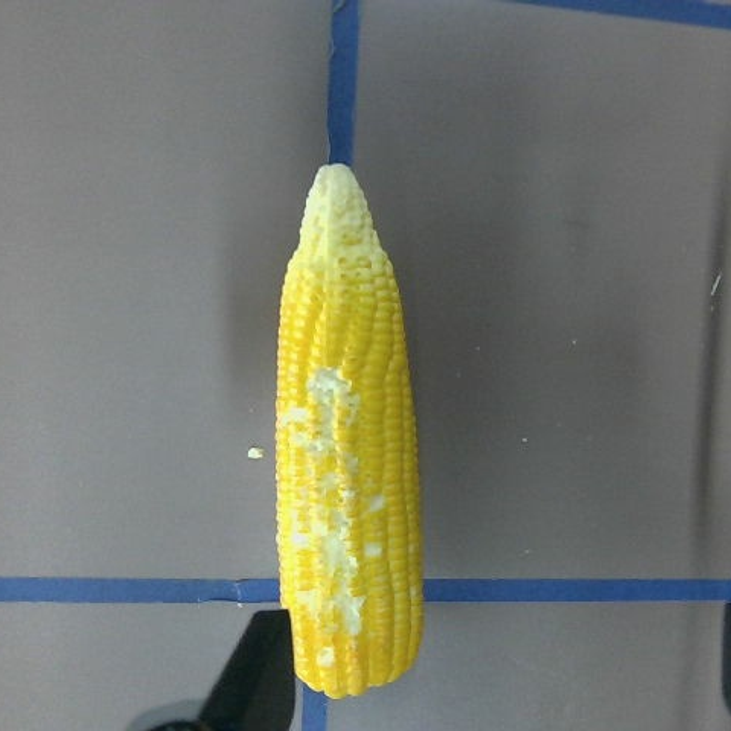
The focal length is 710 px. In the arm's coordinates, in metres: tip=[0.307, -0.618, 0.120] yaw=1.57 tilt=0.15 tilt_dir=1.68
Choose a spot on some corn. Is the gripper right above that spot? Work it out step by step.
Corn: at (349, 541)
Spot straight below the gripper: (431, 479)
Gap right in the picture ≈ -0.033 m
Gap up in the picture ≈ -0.006 m
Picture right, in the arm's axes = (cos(yaw), sin(yaw)) = (cos(1.57), sin(1.57)) = (0.001, 1.000)
Picture up, in the arm's axes = (-sin(yaw), cos(yaw)) = (-1.000, 0.001)
Move = gap right · picture right + gap up · picture up = -0.033 · (0.001, 1.000) + (-0.006) · (-1.000, 0.001) = (0.006, -0.033) m
Goal = tip + move = (0.307, -0.618) + (0.006, -0.033) = (0.313, -0.651) m
Distance to move = √(0.006² + (-0.033)²) = 0.034 m
Lined up (within 0.02 m)? 0.034 ≥ 0.02, so no
